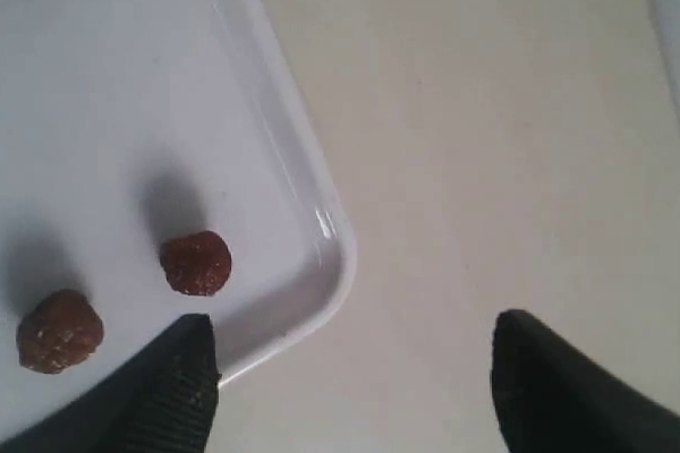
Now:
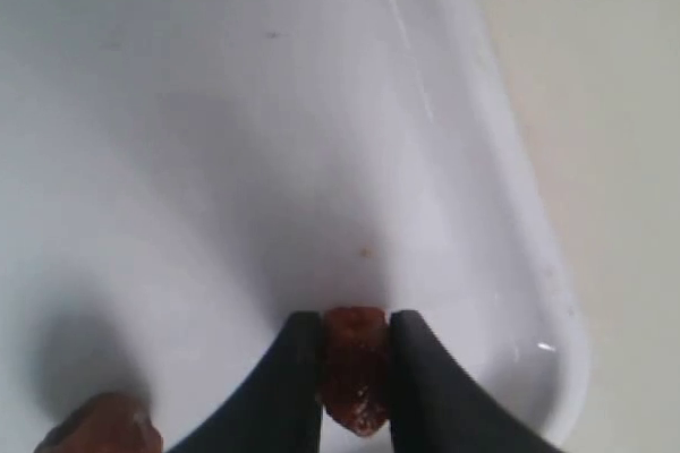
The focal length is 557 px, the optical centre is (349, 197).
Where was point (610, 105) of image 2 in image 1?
[359, 103]
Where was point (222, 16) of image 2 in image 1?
[130, 48]
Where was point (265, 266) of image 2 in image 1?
[163, 203]
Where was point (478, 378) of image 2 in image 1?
[297, 265]
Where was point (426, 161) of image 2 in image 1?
[259, 136]
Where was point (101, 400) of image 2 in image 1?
[60, 292]
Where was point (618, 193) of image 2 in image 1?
[367, 152]
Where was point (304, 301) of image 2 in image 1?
[189, 224]
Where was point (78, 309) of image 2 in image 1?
[37, 237]
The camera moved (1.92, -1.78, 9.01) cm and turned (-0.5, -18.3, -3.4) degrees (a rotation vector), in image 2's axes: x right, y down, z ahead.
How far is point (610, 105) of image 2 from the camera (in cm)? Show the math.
In image 1: (359, 103)
Lens distortion: small
With the camera's turn undone = (359, 103) rotated by (0.5, 18.3, 3.4) degrees = (551, 98)
Parallax in x = 551 − 610 = -59 px
Pixels from centre = 551 − 349 = 202 px
Depth = (focal length × move right − pixels from centre × move ahead) ÷ parallax = (557 × 1.92 − 202 × 9.01) ÷ (-59) = (1069.44 − 1820.02) ÷ (-59) = -750.58 ÷ (-59) = 12.7 cm
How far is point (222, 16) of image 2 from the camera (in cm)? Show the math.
In image 1: (130, 48)
Lens distortion: small
With the camera's turn undone = (130, 48) rotated by (0.5, 18.3, 3.4) degrees = (326, 46)
Parallax in x = 326 − 222 = 104 px
Pixels from centre = 326 − 349 = -23 px
Depth = (focal length × move right − pixels from centre × move ahead) ÷ parallax = (557 × 1.92 − (-23) × 9.01) ÷ 104 = (1069.44 − (-207.23)) ÷ 104 = 1276.67 ÷ 104 = 12.3 cm
